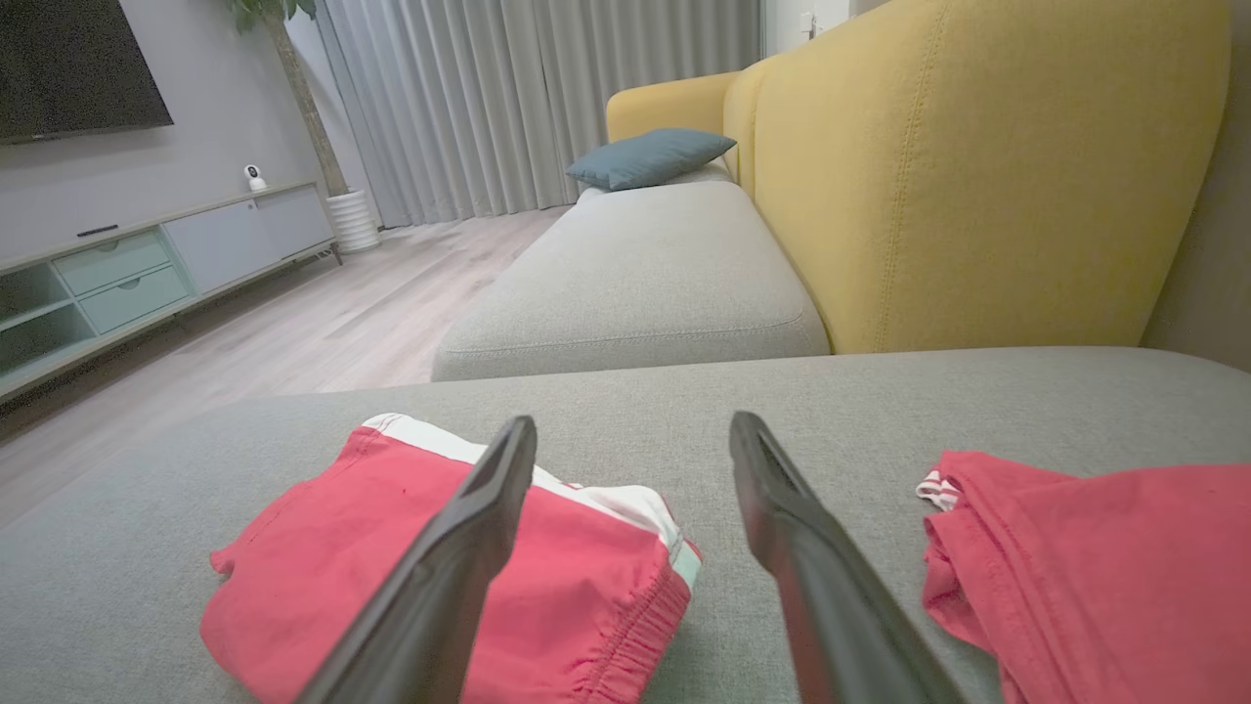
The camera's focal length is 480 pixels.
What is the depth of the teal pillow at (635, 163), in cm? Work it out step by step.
Physical size: about 52.7 cm
Edge pixels: (580, 180), (724, 136)
Size in pixels = sqrt((724 - 580)^2 + (180 - 136)^2) = 151 px
Depth = focal length * physical size / size in pixels = 480 * 52.7 / 151 = 167.5 cm
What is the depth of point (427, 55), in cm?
327.9
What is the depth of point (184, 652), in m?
0.249
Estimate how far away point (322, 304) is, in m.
2.212
